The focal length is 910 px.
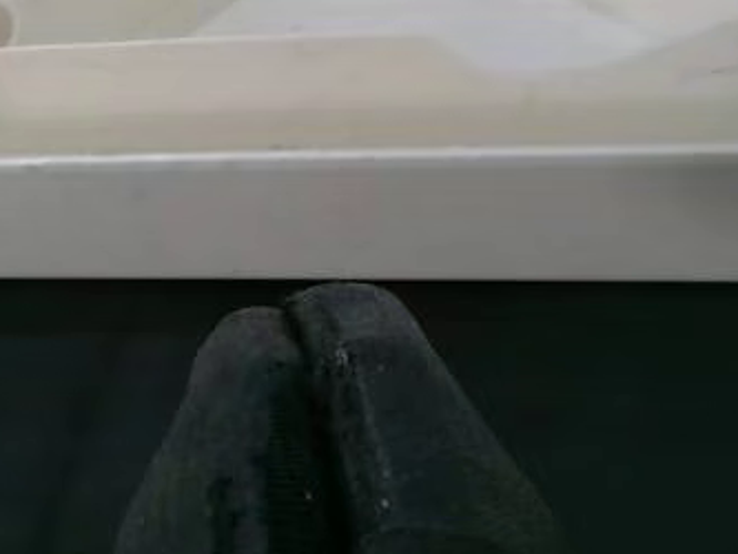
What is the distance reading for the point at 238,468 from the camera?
2.57 inches

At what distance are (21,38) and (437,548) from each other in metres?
0.215

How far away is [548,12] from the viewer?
0.896 ft

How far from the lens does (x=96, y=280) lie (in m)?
0.195

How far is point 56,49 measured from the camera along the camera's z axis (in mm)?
200

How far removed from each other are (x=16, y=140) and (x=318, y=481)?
178 millimetres

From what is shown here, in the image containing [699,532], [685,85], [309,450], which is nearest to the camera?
[309,450]

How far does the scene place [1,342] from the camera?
0.603 ft

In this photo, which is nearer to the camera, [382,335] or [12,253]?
[382,335]

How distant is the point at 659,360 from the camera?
175 millimetres

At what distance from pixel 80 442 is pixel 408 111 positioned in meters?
0.100

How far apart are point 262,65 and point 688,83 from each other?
0.296ft

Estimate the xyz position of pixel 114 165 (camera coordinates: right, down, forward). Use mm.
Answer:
(-48, -21, 164)

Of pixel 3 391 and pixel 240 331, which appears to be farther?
pixel 3 391

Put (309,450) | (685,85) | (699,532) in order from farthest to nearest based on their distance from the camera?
(685,85) > (699,532) > (309,450)

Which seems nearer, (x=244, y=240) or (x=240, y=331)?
(x=240, y=331)

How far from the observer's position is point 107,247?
17.9cm

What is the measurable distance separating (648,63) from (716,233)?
0.041 meters

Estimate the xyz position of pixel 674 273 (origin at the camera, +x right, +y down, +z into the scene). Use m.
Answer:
(0.060, -0.001, 0.187)

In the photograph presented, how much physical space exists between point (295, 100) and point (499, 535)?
15.4cm

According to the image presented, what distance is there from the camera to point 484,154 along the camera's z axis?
16.7 cm

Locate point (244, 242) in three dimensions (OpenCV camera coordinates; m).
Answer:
(-0.025, -0.007, 0.179)

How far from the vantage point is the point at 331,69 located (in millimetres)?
199
